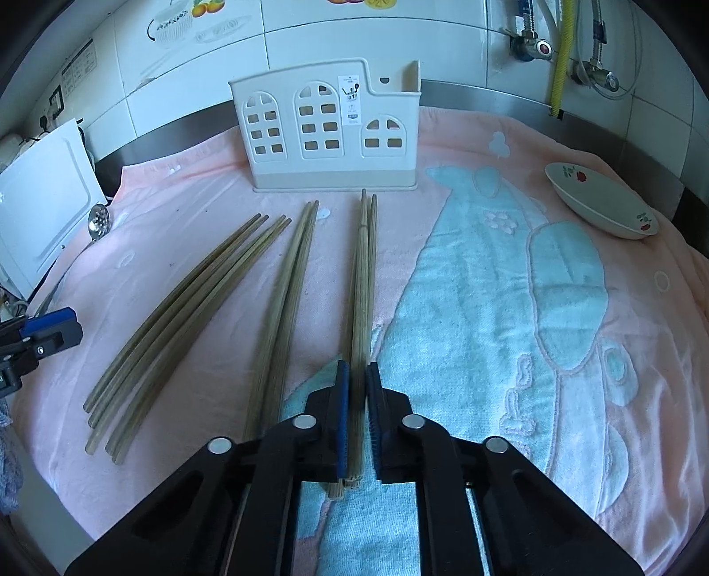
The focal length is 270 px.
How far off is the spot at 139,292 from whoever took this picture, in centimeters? 19.3 centimeters
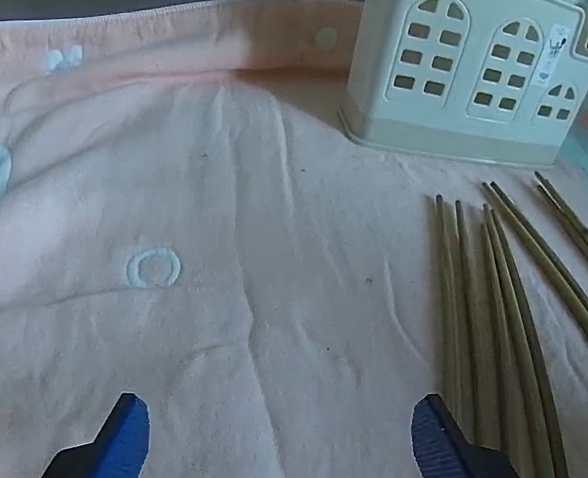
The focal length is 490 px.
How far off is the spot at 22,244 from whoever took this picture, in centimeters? 22.0 centimeters
